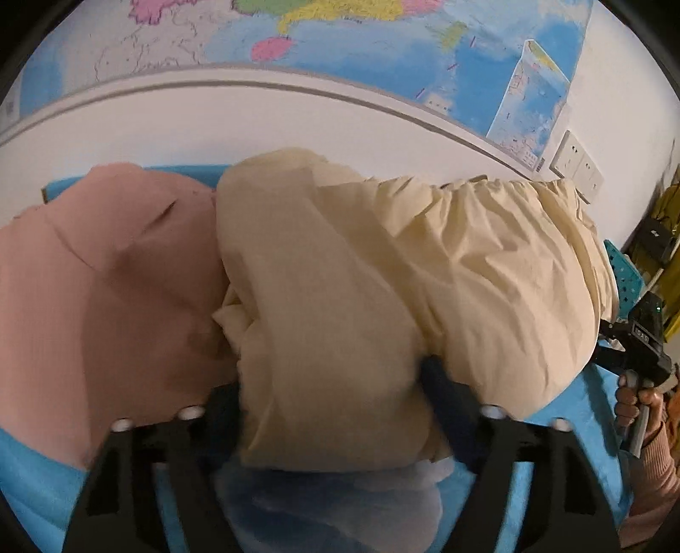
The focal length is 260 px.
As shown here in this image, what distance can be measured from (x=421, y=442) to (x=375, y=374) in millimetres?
41

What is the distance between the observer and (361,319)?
0.103 metres

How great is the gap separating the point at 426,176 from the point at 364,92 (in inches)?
5.52

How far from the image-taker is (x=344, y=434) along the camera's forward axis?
0.292ft

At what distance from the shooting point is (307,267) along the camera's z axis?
108 mm

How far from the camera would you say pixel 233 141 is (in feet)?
0.735

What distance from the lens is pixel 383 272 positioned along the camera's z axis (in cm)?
11.8

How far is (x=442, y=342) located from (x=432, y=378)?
0.022m

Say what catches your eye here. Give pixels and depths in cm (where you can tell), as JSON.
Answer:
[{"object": "pink cloth", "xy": [106, 276]}, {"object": "cream garment", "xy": [382, 272], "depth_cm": 11.8}]

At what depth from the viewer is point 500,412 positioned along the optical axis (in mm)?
67

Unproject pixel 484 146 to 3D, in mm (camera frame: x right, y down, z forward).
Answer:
(203, -200, 284)

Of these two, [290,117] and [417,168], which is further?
[417,168]

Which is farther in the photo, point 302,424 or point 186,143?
point 186,143

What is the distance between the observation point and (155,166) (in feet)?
0.678

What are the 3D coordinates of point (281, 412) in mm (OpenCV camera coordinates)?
(-21, 44, 85)

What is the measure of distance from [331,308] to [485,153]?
0.347m

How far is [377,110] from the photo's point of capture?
0.774 ft

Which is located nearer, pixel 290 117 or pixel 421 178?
pixel 290 117
